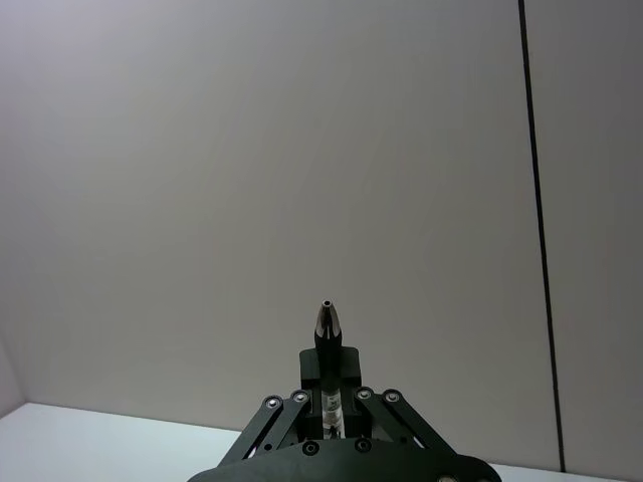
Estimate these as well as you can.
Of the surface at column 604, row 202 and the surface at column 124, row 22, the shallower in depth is the surface at column 604, row 202.
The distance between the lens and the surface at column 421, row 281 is 16.6 inches.
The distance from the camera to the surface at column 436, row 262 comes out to 16.1 inches.
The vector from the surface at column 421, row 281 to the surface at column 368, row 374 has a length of 5.6 inches.
